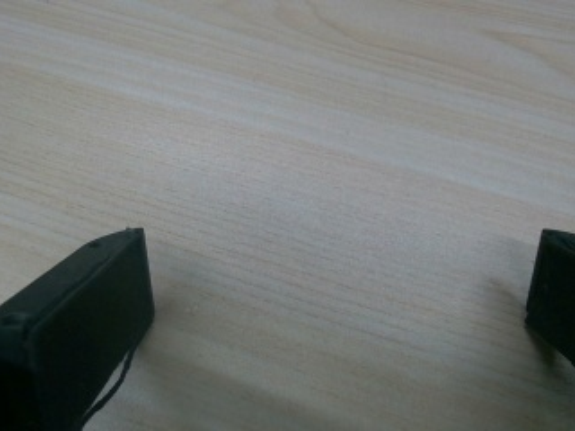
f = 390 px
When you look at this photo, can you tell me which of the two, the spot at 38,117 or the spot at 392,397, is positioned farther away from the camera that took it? the spot at 38,117
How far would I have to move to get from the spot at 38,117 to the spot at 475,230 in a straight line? 5.5 inches
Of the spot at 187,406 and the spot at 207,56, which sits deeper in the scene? the spot at 207,56
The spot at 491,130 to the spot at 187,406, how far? 4.6 inches
